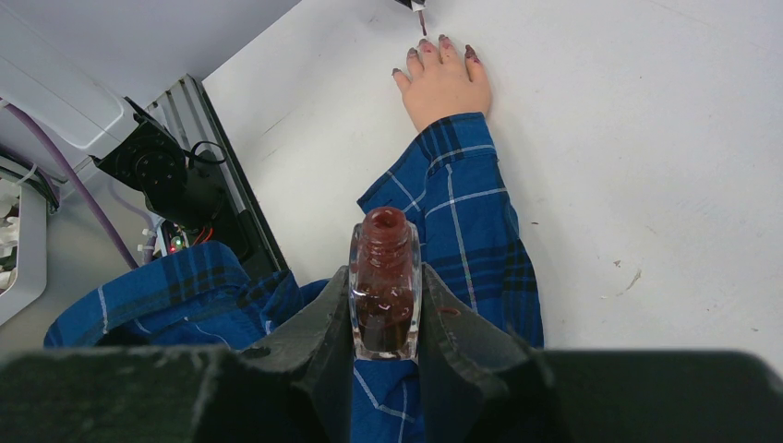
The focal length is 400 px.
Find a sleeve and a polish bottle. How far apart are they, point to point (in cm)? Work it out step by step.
Sleeve: pixel (441, 184), depth: about 32.5 cm
Polish bottle: pixel (384, 267), depth: about 11.7 cm
Offset in the image plane: about 6.2 cm
Depth offset = 32.5 - 11.7 = 20.8 cm
Straight-line distance = sqrt(offset in the image plane^2 + depth offset^2) = sqrt(6.2^2 + 20.8^2) = 21.7 cm
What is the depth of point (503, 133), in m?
0.383
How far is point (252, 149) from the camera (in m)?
0.515
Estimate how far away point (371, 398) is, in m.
0.249
